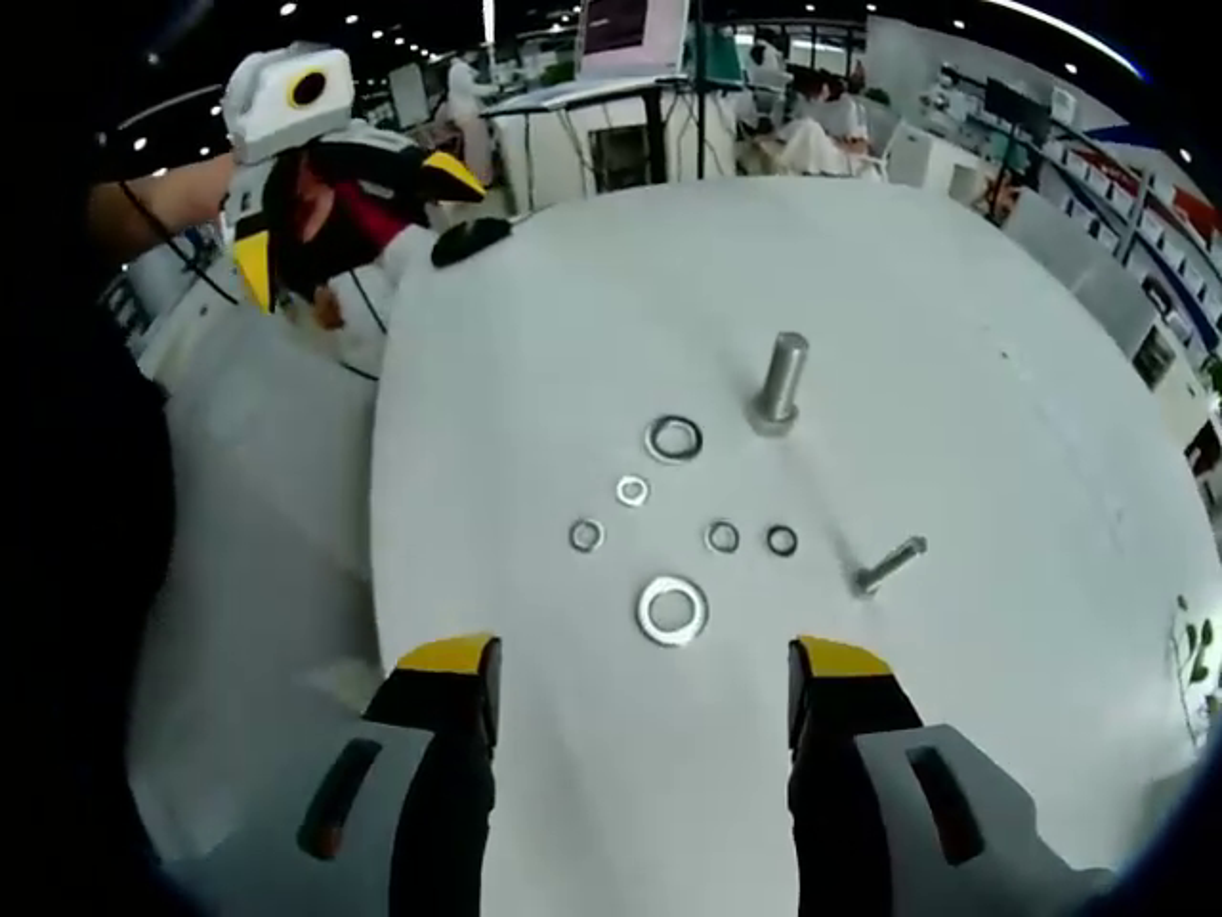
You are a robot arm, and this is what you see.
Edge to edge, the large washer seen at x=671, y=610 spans 0.034 meters.
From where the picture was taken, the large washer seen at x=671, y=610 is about 0.188 meters away.
